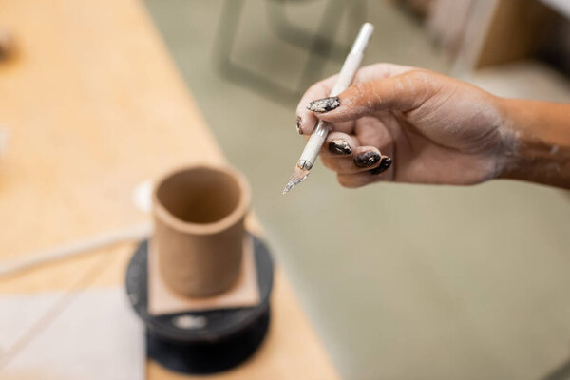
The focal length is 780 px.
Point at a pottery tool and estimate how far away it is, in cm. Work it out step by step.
Location: (325, 125)
Edge pixels: (287, 192), (369, 23)
Apparent size = sqrt((369 - 287)**2 + (192 - 23)**2) = 188 px
Physical size ~ 14.2 cm
Depth = focal length * physical size / apparent size = 780 * 14.2 / 188 = 58.9 cm
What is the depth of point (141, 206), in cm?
83.0
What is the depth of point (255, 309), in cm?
69.7
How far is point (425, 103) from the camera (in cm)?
62.1
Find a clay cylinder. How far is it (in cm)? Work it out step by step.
Location: (199, 228)
Edge pixels: (195, 295), (204, 166)
Apparent size = sqrt((204 - 195)**2 + (295 - 166)**2) = 129 px
Physical size ~ 11.2 cm
Depth = focal length * physical size / apparent size = 780 * 11.2 / 129 = 67.7 cm
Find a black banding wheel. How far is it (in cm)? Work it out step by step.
Location: (202, 326)
Edge pixels: (140, 316), (267, 326)
Apparent size = sqrt((267 - 140)**2 + (326 - 316)**2) = 127 px
Physical size ~ 11.6 cm
Depth = focal length * physical size / apparent size = 780 * 11.6 / 127 = 71.2 cm
